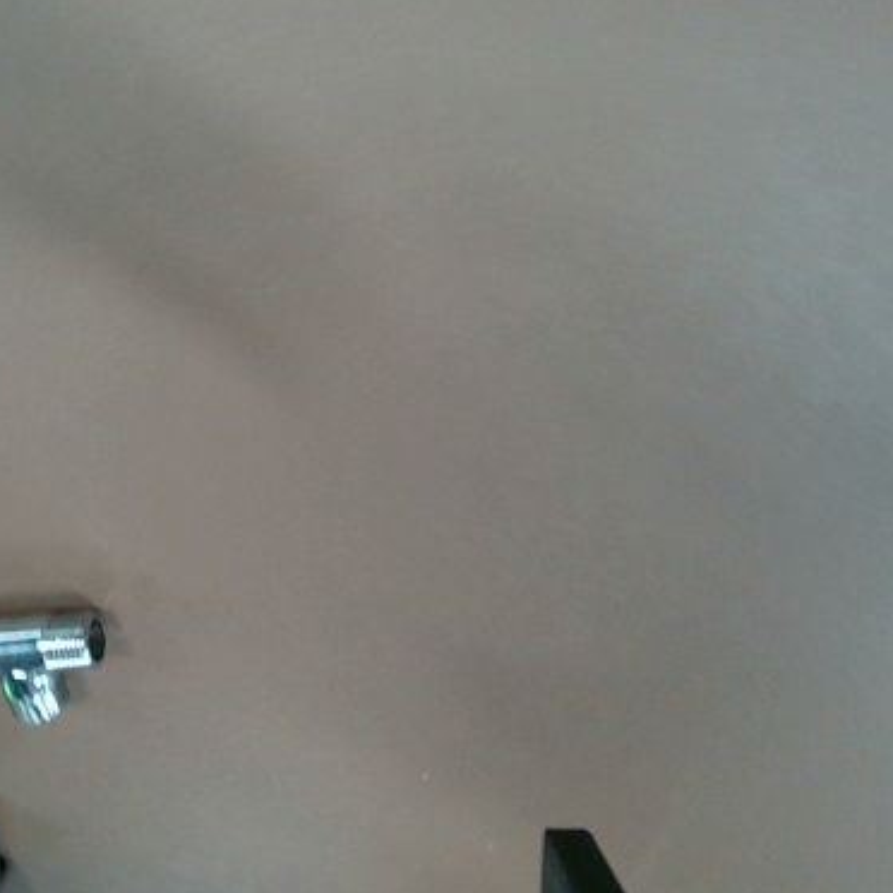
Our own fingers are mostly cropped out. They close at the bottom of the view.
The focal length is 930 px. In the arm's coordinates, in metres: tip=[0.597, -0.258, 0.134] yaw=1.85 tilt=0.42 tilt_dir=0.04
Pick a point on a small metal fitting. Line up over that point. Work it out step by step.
Small metal fitting: at (22, 646)
Where the gripper would land: (338, 514)
Gap right in the image ≈ -0.104 m
Gap up in the image ≈ -0.046 m
Image right, in the arm's axes = (cos(yaw), sin(yaw)) = (cos(1.85), sin(1.85)) = (-0.276, 0.961)
Image up, in the arm's axes = (-sin(yaw), cos(yaw)) = (-0.961, -0.276)
Move = gap right · image right + gap up · image up = -0.104 · (-0.276, 0.961) + (-0.046) · (-0.961, -0.276) = (0.073, -0.087) m
Goal = tip + move = (0.597, -0.258) + (0.073, -0.087) = (0.670, -0.345) m
Length of the move = √(0.073² + (-0.087)²) = 0.114 m
Lined up before the move (within 0.02 m)? 0.114 ≥ 0.02, so no
